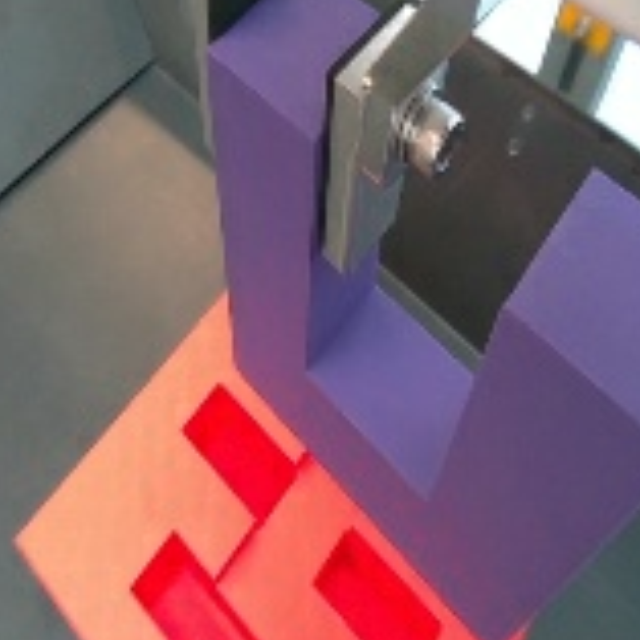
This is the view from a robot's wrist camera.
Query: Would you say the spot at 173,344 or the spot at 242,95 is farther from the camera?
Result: spot at 173,344
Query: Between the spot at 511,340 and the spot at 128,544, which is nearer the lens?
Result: spot at 511,340
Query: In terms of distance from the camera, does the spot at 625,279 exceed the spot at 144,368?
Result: no
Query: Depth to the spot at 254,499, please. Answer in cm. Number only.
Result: 41.0
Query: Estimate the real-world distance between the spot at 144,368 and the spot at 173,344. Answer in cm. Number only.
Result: 2.5
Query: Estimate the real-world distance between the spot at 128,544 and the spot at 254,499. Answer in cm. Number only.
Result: 9.1
